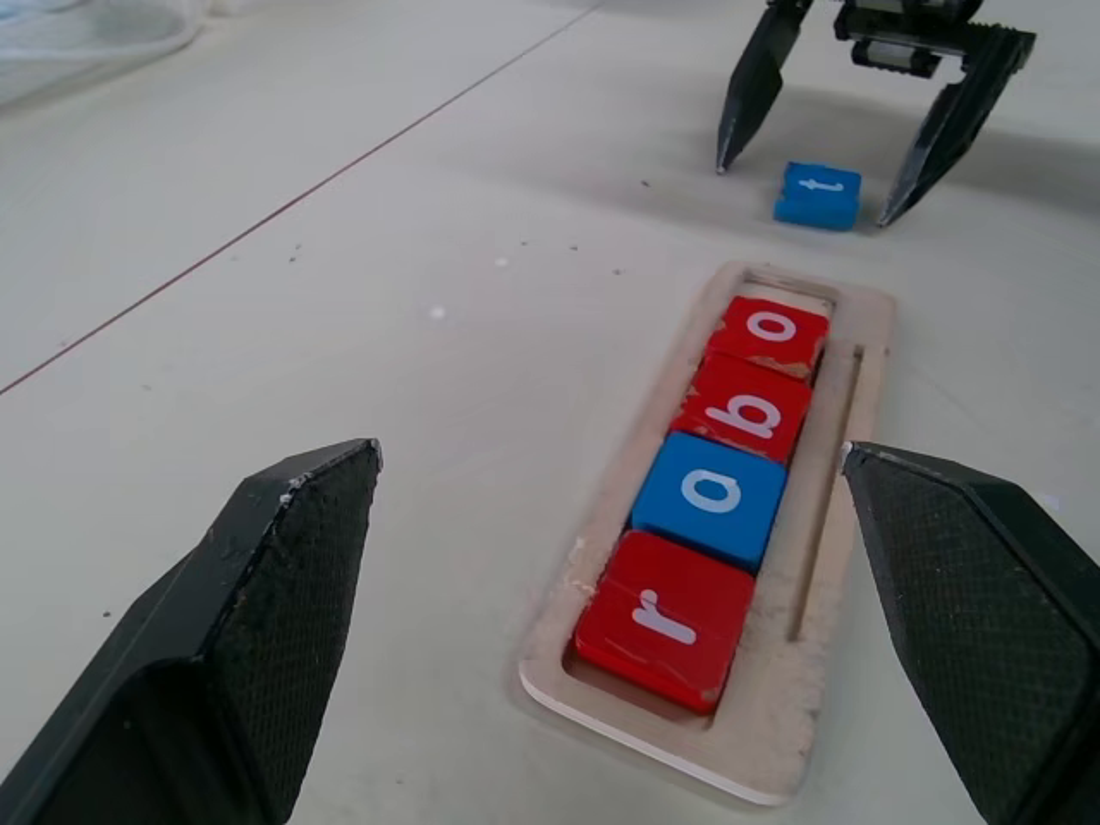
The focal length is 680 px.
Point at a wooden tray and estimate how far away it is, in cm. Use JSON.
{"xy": [750, 748], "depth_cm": 13.1}
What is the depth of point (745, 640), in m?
0.146
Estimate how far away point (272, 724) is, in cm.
6.7
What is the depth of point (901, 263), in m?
0.255
